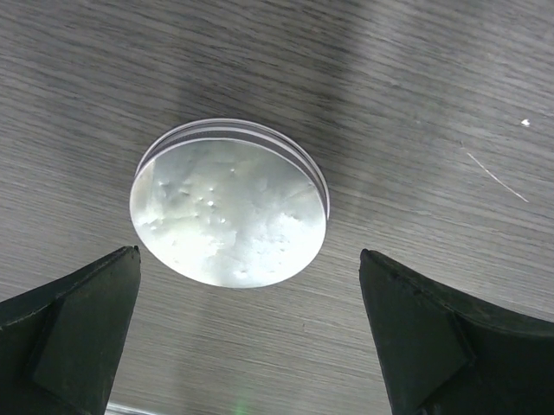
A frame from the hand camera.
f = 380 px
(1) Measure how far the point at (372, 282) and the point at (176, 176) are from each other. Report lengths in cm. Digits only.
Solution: 8.3
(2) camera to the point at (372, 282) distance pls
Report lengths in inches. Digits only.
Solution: 5.4
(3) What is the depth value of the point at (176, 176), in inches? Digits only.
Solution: 5.6
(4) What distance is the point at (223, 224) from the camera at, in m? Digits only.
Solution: 0.157
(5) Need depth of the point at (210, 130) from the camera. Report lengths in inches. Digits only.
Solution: 5.2
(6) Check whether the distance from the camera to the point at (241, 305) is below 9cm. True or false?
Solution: False.
